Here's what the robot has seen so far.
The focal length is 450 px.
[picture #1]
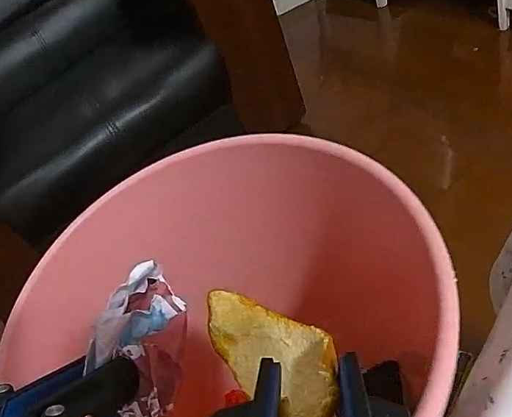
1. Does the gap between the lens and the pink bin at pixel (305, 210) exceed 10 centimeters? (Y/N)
Y.
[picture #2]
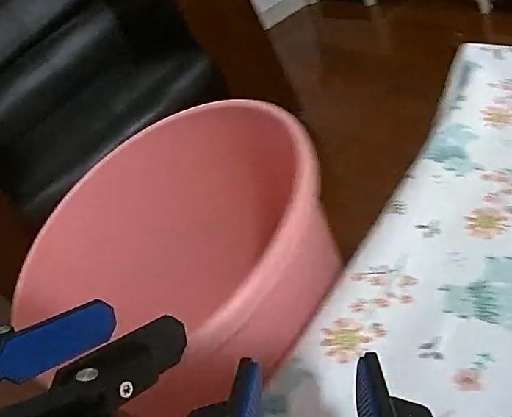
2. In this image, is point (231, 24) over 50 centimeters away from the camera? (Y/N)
Y.
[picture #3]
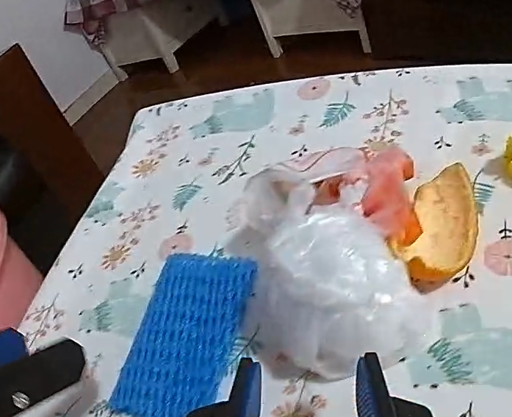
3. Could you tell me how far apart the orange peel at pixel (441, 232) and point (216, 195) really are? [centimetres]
About 14.7 centimeters.
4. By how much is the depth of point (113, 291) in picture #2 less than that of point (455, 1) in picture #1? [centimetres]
112.3 centimeters.
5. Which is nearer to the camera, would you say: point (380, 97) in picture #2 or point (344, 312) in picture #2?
Point (344, 312) in picture #2.
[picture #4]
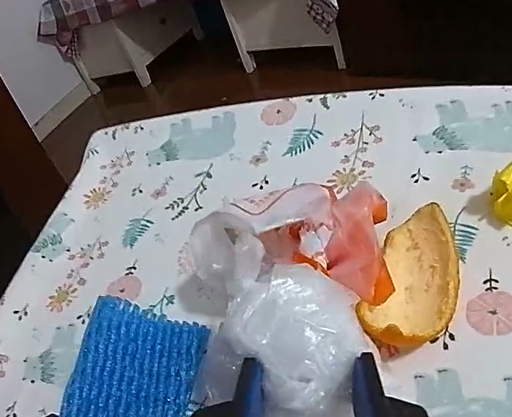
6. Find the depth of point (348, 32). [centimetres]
About 120.0 centimeters.
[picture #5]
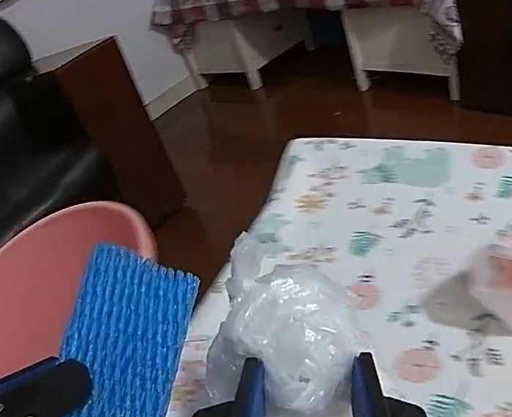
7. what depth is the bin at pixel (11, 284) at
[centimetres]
About 38.5 centimeters.
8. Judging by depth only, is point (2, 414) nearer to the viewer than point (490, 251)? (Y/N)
Y.
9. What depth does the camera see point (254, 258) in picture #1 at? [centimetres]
About 30.4 centimeters.
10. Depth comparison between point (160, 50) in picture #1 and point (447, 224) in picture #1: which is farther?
Point (160, 50) in picture #1.
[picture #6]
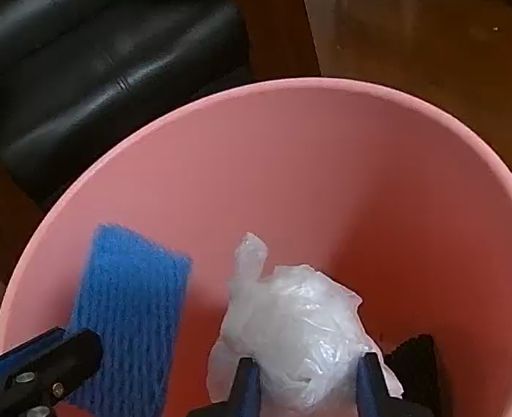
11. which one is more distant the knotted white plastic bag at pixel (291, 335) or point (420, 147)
Point (420, 147).
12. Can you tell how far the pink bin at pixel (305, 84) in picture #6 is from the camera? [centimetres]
About 22.0 centimeters.
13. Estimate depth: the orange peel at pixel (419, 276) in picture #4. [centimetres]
About 15.9 centimeters.
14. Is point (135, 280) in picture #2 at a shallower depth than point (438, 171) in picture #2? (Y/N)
N.
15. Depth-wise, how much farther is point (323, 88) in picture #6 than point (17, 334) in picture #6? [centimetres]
About 3.4 centimeters.
